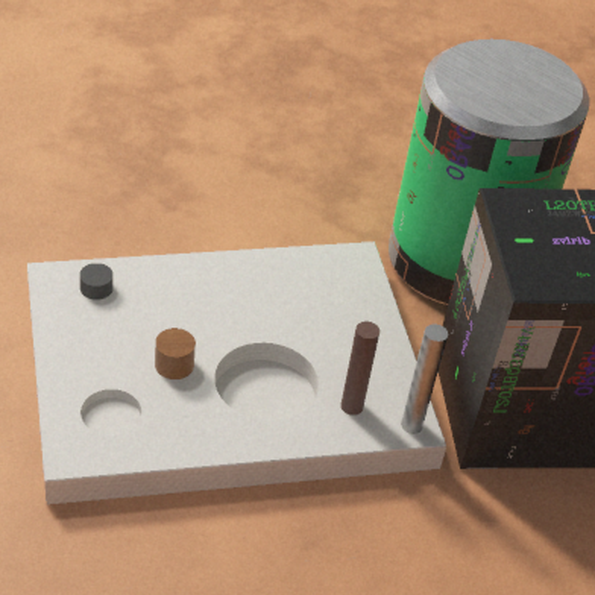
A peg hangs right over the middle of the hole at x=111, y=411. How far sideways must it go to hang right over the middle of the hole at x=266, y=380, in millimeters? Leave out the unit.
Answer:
71
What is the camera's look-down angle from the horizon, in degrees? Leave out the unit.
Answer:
44
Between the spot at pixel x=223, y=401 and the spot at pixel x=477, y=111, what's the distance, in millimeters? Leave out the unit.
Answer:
166
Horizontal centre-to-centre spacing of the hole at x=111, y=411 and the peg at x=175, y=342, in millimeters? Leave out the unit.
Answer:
39
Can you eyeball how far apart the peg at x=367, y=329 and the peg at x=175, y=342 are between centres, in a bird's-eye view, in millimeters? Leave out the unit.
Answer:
80
